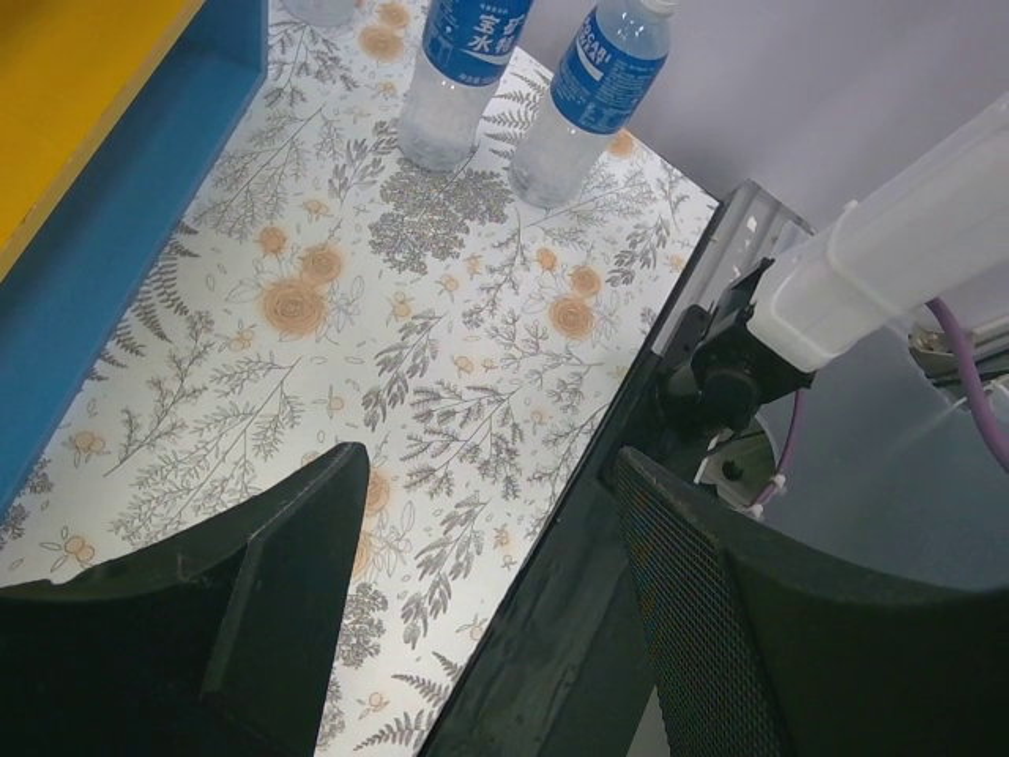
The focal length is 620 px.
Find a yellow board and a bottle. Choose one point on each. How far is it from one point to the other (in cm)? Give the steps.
Yellow board: pixel (79, 59), depth ≈ 29.3 cm
Bottle: pixel (615, 59), depth ≈ 40.9 cm
Gap across the image ≈ 28.7 cm
Depth gap = 40.9 − 29.3 = 11.6 cm
Straight-line distance = √(gap across the image² + depth gap²) = √(28.7² + 11.6²) = 31.0 cm
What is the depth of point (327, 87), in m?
0.515
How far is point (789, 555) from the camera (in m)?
0.082
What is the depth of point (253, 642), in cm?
8.2
